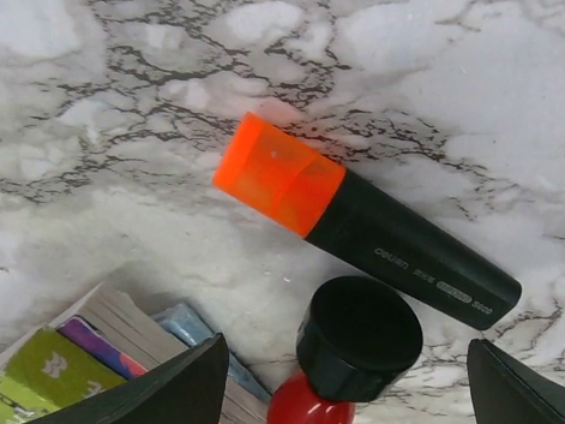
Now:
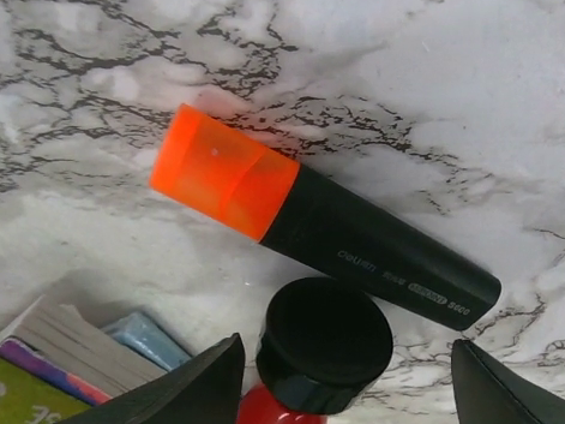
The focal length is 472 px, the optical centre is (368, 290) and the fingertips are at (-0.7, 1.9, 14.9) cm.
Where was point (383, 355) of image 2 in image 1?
[413, 347]
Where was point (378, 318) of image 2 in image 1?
[408, 314]
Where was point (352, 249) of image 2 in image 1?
[387, 247]
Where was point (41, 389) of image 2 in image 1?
[95, 367]
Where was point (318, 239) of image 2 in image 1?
[358, 237]
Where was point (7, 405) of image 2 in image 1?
[67, 378]
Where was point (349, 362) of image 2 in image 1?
[383, 351]
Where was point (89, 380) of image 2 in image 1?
[139, 361]
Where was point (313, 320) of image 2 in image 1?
[349, 311]
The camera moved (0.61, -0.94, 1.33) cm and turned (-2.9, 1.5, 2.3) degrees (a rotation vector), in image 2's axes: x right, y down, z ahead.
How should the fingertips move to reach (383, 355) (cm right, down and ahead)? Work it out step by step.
In image 1: (413, 347)
Lens distortion: small
With the camera's turn undone = (413, 347) rotated by (2.9, -1.5, -2.3) degrees = (402, 321)
Parallax in y = 321 - 355 = -34 px
Pixels from centre = 321 - 290 = 31 px
Depth = (focal length * move down - pixels from centre * move ahead) / parallax = (472 * (-0.94) - 31 * 1.33) / (-34) = (-443.68 - 41.23) / (-34) = -484.91 / (-34) = 14.3 cm
Right of the camera = (x - centre x) * depth / focal length = (383 - 368) * 14.3 / 472 = 0.5 cm
Down from the camera = (y - centre y) * depth / focal length = (355 - 290) * 14.3 / 472 = 2.0 cm
From the fingertips = (right, down, depth) - fingertips = (0.5, 2.0, 14.3) - (-0.7, 1.9, 14.9) = (1.2, 0.1, -0.6) cm
Between the fingers? yes
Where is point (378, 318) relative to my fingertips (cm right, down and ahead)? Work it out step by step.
In image 1: (408, 314)
Lens distortion: small
With the camera's turn undone = (408, 314) rotated by (2.9, -1.5, -2.3) degrees = (396, 289)
Parallax in y = 289 - 318 = -29 px
Pixels from centre = 289 - 290 = -1 px
Depth = (focal length * move down - pixels from centre * move ahead) / parallax = (472 * (-0.94) - (-1) * 1.33) / (-29) = (-443.68 - (-1.33)) / (-29) = -442.35 / (-29) = 15.3 cm
Right of the camera = (x - centre x) * depth / focal length = (378 - 368) * 15.3 / 472 = 0.3 cm
Down from the camera = (y - centre y) * depth / focal length = (318 - 290) * 15.3 / 472 = 0.9 cm
From the fingertips = (right, down, depth) - fingertips = (0.3, 0.9, 15.3) - (-0.7, 1.9, 14.9) = (1.0, -1.0, 0.4) cm
Between the fingers? maybe
